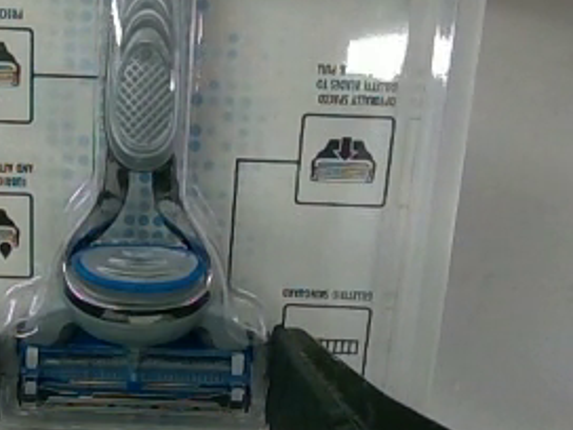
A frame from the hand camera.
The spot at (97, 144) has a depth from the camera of 0.135 m.
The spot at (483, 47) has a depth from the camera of 0.420 m.
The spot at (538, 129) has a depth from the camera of 0.411 m.
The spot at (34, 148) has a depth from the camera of 0.137 m.
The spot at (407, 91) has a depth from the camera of 0.145 m.
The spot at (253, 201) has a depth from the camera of 0.144 m.
